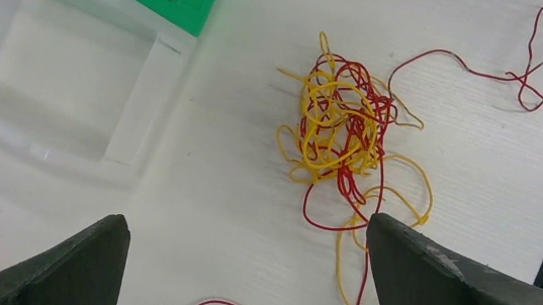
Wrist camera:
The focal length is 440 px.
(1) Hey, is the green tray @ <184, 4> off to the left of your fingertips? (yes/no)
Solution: yes
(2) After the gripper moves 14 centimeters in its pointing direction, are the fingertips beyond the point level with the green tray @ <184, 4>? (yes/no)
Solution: no
